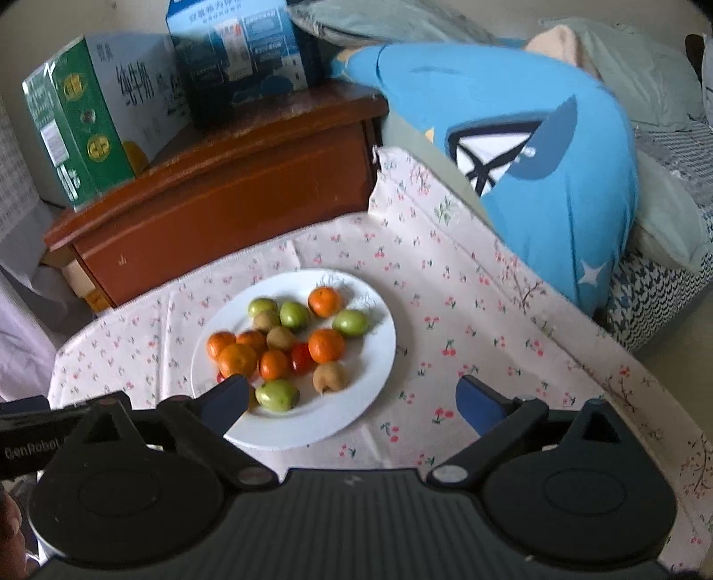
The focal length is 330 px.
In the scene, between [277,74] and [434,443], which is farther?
[277,74]

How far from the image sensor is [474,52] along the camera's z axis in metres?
0.189

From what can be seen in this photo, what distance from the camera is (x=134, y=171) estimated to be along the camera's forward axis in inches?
12.09

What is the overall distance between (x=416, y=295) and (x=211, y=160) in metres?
0.277

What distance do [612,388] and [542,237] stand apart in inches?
5.06

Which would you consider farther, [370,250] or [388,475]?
[370,250]

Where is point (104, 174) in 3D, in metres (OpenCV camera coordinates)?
(-0.295, -0.150, 0.292)

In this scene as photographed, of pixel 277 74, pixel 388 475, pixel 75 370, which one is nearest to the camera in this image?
pixel 388 475

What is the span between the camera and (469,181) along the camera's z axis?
0.246 m

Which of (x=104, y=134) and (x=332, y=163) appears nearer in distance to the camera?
(x=104, y=134)

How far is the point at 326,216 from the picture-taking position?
1.491ft

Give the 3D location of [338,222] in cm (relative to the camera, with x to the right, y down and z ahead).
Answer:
(-1.9, -10.5, 44.2)

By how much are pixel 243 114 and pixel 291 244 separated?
0.695ft

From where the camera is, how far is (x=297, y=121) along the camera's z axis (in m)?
0.337

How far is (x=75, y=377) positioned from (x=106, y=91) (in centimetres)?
38.0

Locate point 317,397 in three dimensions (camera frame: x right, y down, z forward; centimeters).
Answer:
(-2.9, 8.2, 27.3)

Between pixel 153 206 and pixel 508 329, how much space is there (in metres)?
0.421

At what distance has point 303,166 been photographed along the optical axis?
0.393m

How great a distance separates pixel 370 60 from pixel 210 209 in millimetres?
283

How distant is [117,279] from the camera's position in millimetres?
397

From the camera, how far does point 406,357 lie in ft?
0.965

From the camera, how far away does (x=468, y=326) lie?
0.994 feet

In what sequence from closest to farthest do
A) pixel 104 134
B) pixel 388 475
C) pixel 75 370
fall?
pixel 388 475 < pixel 104 134 < pixel 75 370
